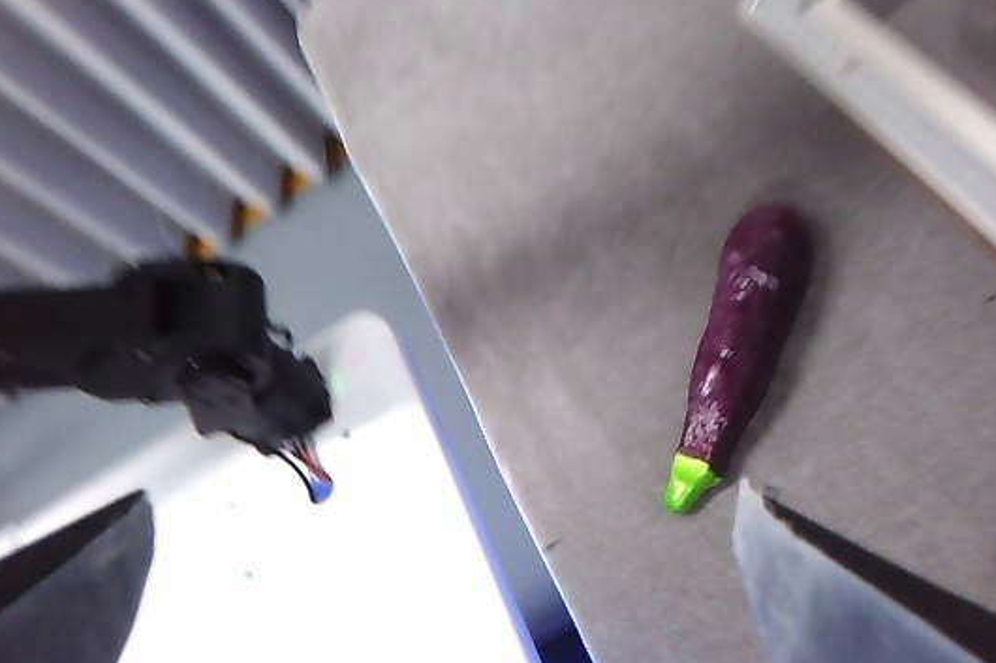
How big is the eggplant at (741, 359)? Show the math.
Physical size ~ 15.1 cm
Opposite edges: (708, 491), (780, 205)
Size in pixels = sqrt((780 - 708)**2 + (491 - 205)**2) = 295 px
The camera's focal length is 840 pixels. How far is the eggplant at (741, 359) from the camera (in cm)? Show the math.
Distance from the camera = focal length * physical size / size in pixels = 840 * 15.1 / 295 = 43.0 cm
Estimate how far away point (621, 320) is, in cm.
48.7
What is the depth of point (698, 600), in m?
0.409
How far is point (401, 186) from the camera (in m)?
0.606
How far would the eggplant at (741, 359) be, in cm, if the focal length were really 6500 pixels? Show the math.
Distance from the camera = focal length * physical size / size in pixels = 6500 * 15.1 / 295 = 332.7 cm
